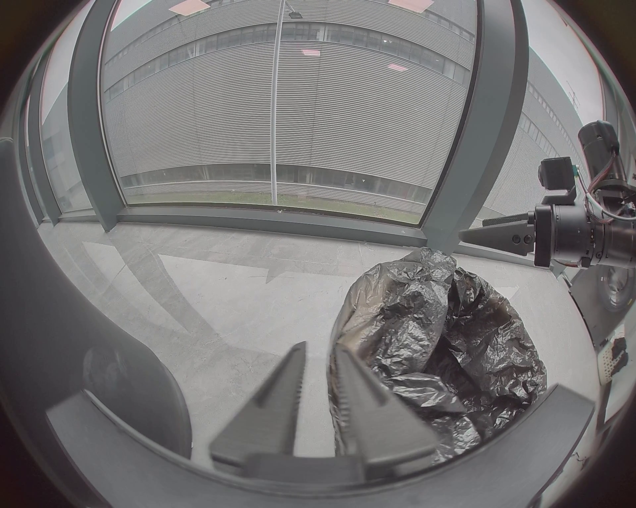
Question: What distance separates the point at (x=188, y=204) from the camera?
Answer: 56.9 cm

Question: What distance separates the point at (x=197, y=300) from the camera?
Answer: 35.2 cm

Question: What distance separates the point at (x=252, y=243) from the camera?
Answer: 51.4 cm

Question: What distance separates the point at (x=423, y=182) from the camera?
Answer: 51.0 cm

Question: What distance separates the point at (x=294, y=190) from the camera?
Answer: 55.8 cm

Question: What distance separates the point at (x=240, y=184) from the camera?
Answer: 54.3 cm

